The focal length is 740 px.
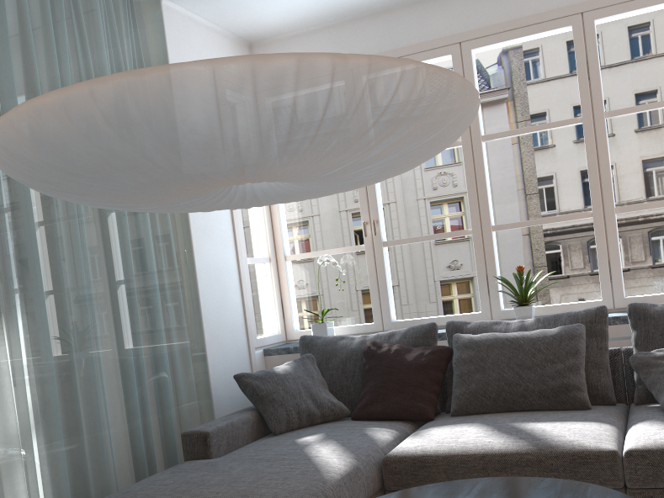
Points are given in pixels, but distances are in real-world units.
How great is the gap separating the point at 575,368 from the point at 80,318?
2240 mm

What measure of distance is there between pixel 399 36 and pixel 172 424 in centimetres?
264

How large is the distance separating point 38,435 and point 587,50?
340 cm

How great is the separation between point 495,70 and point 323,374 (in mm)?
58685

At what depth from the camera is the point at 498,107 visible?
5944cm

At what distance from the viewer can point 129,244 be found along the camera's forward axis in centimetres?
361

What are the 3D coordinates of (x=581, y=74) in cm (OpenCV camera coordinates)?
(138, -96, 420)

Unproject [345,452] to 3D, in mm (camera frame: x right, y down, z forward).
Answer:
(56, 856, 3076)

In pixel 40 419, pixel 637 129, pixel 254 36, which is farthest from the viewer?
pixel 637 129

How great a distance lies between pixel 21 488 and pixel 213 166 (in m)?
1.68

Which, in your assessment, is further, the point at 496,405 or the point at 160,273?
the point at 160,273

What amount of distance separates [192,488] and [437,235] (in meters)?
2.35

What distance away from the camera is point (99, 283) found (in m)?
3.38

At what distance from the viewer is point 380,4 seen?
461 centimetres

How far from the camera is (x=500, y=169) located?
5948cm

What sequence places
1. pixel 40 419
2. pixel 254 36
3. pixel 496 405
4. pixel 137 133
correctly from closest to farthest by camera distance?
pixel 137 133 < pixel 40 419 < pixel 496 405 < pixel 254 36

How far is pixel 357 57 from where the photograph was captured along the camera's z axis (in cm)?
174

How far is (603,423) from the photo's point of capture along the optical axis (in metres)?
3.03

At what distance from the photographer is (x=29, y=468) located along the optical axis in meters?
2.85

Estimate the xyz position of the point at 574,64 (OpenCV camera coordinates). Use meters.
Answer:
(18.33, -13.89, 57.27)

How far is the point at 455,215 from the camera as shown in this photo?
6132cm

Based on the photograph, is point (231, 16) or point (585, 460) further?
point (231, 16)

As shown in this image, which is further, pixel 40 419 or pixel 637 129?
pixel 637 129
